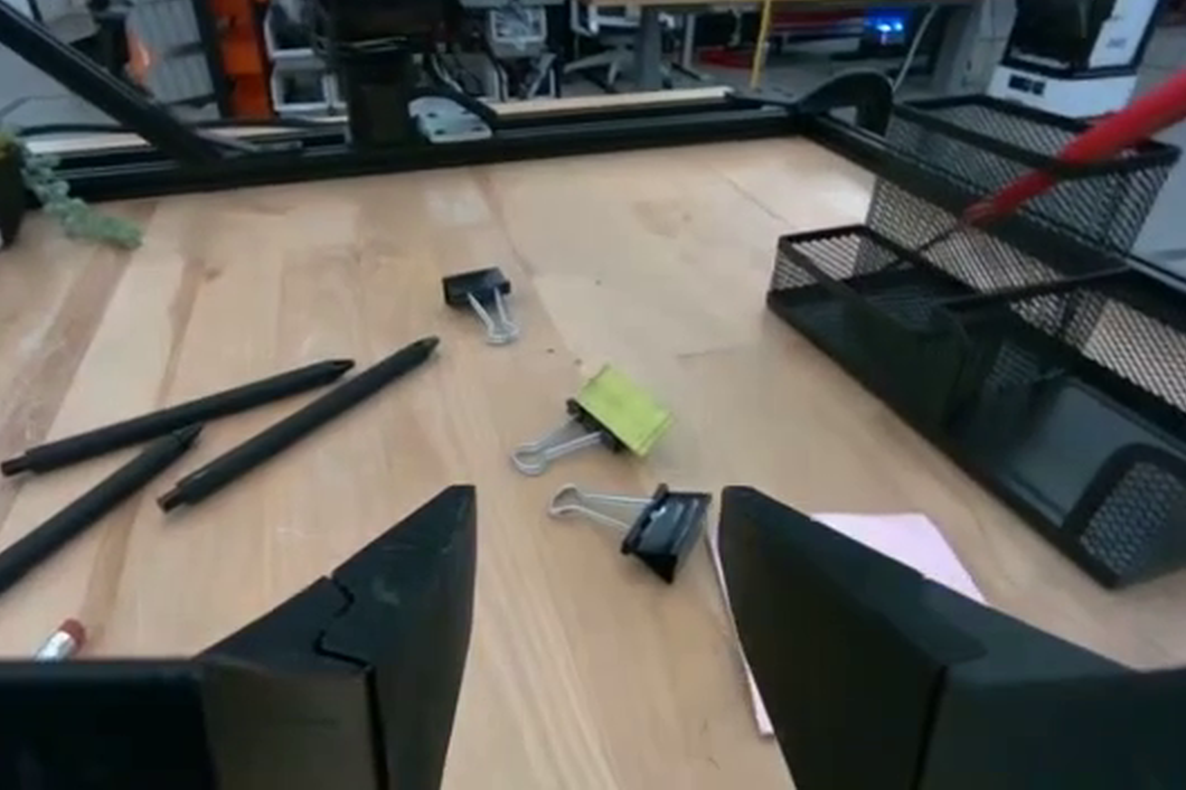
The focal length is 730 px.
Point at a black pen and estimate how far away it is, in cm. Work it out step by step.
Position in the image: (332, 406)
Opposite edges: (162, 506), (438, 343)
Apparent span = √((438 − 162)² + (506 − 343)²) = 321 px
True span ≈ 14.2 cm
Distance from the camera = focal length × true span / apparent span = 730 × 14.2 / 321 = 32.3 cm
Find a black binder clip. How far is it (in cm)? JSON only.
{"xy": [475, 289], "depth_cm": 38.3}
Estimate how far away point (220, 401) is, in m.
0.315
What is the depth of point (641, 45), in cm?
239.6
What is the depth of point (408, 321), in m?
0.383
